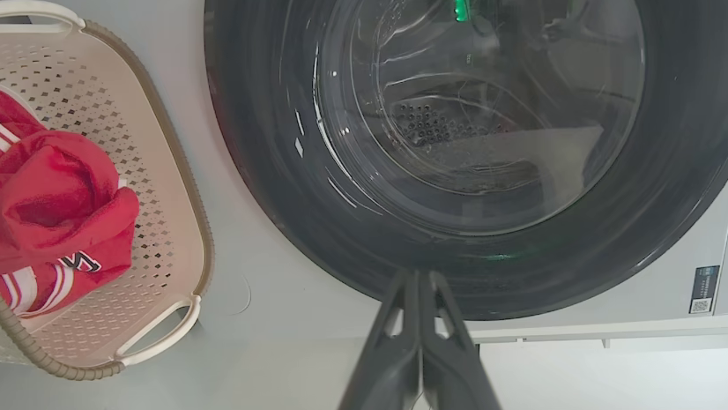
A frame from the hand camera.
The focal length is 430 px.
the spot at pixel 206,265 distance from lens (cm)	39.4
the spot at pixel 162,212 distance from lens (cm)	39.3
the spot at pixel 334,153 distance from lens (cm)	41.7
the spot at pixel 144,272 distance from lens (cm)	38.1
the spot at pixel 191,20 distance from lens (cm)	36.6
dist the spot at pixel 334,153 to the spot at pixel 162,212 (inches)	6.2
